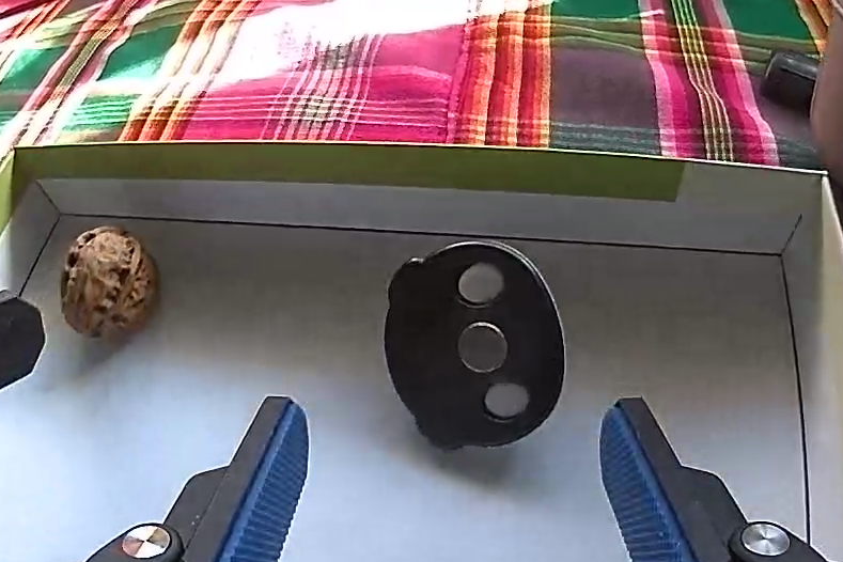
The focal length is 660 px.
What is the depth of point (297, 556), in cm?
13.7
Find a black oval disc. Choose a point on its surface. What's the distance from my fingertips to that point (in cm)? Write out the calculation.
Where the fingertips would meet: at (453, 428), depth ~ 12.9 cm
Black oval disc: at (473, 338), depth ~ 14.3 cm
Forward = object depth - fingertip depth = 14.3 - 12.9 = 1.4 cm
Right of the fingertips ~ 0.5 cm
Down from the fingertips ~ -1.7 cm
Straight-line distance = sqrt(forward**2 + right**2 + down**2) = sqrt(1.4**2 + 0.5**2 + (-1.7)**2) = 2.3 cm
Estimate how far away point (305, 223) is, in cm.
18.8
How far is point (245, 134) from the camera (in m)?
0.222
